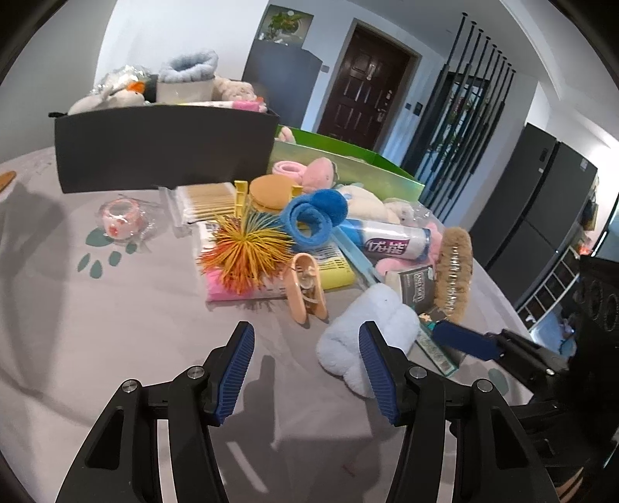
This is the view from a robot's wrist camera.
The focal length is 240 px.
Say the depth of pixel x=420, y=170. Around 187 centimeters
Find the real distance, not the image one, between pixel x=330, y=296 and pixel x=506, y=293. Around 230 centimeters
how about pixel x=330, y=296, is it farther than 13 centimeters from the camera Yep
If you measured straight from pixel x=436, y=88 to pixel x=506, y=284 with a ruler, what would you get? Around 181 centimeters
Distance of pixel x=358, y=82 relative to pixel x=420, y=170? Around 150 centimeters
